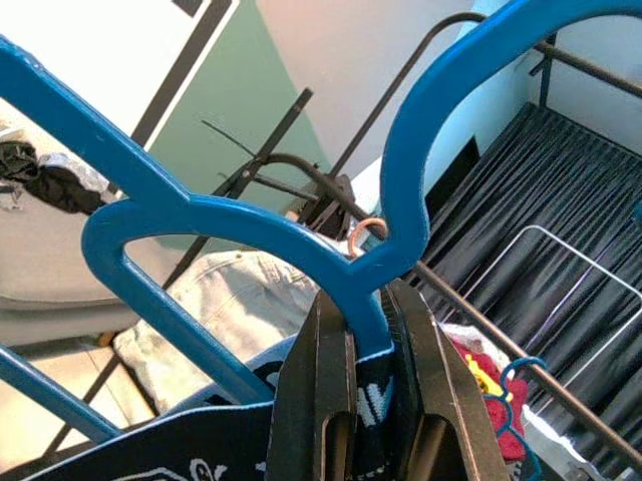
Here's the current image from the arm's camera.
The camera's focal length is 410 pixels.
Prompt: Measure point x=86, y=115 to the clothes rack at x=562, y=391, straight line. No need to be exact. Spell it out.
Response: Five hundred forty-two millimetres.

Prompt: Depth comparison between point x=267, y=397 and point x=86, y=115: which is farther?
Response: Point x=267, y=397.

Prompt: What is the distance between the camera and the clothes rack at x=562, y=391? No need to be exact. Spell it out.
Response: Four hundred sixty millimetres.

